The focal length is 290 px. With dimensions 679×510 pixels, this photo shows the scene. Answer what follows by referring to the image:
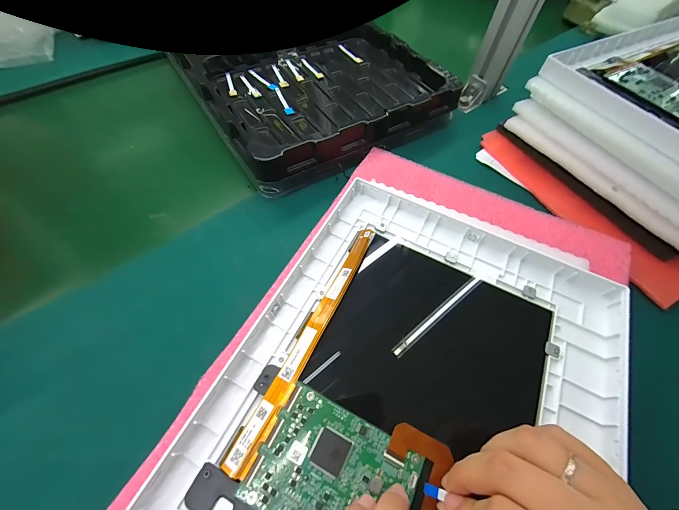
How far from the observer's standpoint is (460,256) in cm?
26.6

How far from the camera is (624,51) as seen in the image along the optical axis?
1.235ft

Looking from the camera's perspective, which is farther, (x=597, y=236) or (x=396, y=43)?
(x=396, y=43)

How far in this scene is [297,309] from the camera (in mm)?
234

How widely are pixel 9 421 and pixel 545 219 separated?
59.2 centimetres

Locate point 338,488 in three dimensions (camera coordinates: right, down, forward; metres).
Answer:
(-0.001, 0.139, 0.171)

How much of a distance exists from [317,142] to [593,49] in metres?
0.358

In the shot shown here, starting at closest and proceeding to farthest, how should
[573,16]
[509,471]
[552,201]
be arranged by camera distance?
[509,471] < [552,201] < [573,16]

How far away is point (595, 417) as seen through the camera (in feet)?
0.666

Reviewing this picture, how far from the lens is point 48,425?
0.325 m

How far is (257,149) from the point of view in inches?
11.89

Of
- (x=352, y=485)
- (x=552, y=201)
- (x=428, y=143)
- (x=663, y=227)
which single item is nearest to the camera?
(x=352, y=485)

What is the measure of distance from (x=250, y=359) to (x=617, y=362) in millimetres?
273

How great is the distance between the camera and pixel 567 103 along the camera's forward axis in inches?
12.47

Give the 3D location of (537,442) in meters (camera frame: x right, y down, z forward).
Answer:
(0.098, 0.093, 0.142)

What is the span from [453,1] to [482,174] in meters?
0.623

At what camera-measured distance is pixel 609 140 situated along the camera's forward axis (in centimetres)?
30.3

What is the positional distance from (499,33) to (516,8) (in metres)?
0.029

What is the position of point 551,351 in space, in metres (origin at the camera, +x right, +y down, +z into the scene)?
(0.165, 0.075, 0.223)

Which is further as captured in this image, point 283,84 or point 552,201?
point 283,84

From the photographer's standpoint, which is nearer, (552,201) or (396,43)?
(552,201)

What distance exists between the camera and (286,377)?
20.2 centimetres

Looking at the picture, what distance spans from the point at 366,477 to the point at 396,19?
38.25 inches
